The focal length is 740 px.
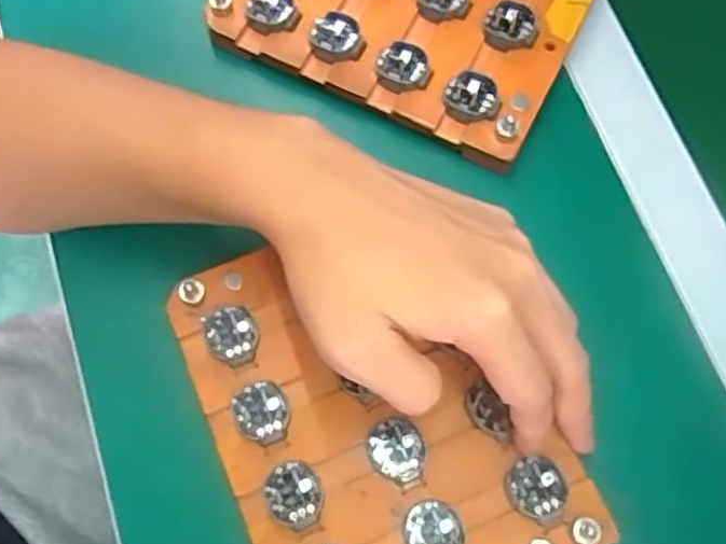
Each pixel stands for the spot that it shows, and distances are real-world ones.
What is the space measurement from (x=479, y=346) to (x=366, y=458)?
0.303 feet

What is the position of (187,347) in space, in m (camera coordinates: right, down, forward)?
(-0.084, 0.036, 0.348)

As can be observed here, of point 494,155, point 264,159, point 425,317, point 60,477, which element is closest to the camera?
point 425,317

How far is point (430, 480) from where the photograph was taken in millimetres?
327

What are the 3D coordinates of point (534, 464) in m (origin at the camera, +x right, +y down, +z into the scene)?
(0.076, 0.086, 0.327)

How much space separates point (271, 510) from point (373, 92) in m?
0.219

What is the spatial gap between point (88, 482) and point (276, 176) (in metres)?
0.251

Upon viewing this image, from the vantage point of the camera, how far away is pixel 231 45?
1.343ft

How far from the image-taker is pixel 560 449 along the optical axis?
1.089 feet

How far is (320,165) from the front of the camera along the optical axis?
0.299 meters

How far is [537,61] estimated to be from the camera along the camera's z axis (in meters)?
0.404

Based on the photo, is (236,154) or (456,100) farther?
(456,100)

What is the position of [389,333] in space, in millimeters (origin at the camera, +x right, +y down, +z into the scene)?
(9, 23, 266)

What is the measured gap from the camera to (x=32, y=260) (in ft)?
3.969

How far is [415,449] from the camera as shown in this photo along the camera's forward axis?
12.96 inches

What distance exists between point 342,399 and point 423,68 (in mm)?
180

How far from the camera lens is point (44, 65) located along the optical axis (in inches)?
13.52

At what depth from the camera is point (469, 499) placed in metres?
0.325

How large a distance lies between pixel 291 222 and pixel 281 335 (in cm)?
8.1

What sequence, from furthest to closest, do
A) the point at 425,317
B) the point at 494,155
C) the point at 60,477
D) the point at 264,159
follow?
the point at 60,477 → the point at 494,155 → the point at 264,159 → the point at 425,317

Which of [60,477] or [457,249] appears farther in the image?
[60,477]

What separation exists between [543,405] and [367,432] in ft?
0.272
